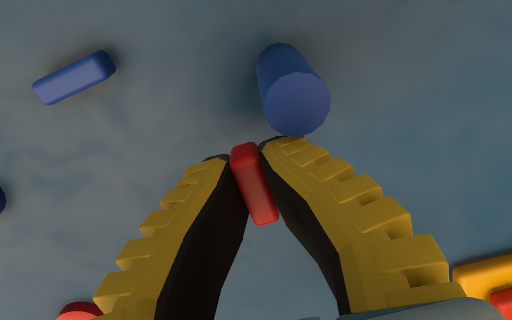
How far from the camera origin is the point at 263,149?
0.429 feet

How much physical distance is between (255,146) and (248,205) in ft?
0.081

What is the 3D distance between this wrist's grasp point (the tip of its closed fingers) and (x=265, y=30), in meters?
0.071

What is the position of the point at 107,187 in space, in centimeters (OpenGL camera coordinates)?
(-8.7, -1.6, -19.3)

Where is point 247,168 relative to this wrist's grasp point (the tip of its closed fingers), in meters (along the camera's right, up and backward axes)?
(-0.002, 0.005, 0.013)

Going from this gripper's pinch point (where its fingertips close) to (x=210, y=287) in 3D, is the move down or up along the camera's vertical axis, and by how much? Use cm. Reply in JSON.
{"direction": "down", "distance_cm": 3.2}

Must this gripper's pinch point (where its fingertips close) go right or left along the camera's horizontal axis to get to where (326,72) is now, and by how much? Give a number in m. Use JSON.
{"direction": "right", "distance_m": 0.037}

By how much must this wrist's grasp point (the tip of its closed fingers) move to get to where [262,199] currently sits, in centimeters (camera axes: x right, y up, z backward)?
(0.4, -0.8, 0.5)

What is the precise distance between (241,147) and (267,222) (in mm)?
34

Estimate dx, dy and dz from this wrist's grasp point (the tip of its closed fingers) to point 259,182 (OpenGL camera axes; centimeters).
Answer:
(0.2, -0.1, 1.0)

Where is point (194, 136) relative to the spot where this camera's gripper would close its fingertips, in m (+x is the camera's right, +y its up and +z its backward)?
(-0.033, 0.021, -0.040)

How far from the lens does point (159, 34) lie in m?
0.153

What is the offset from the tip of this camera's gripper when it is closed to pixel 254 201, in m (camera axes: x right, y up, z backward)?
(0.000, -0.009, 0.005)

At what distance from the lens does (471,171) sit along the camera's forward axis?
0.657ft

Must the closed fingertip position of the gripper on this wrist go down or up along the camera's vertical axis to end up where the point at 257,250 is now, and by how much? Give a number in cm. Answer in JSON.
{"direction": "down", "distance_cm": 5.3}

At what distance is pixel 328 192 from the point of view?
0.092m

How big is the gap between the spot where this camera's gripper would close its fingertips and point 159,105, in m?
0.068

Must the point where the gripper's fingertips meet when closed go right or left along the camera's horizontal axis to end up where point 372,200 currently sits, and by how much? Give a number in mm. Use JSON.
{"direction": "right", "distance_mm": 32}

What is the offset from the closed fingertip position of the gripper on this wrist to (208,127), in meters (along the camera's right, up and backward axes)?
(-0.025, 0.026, -0.037)
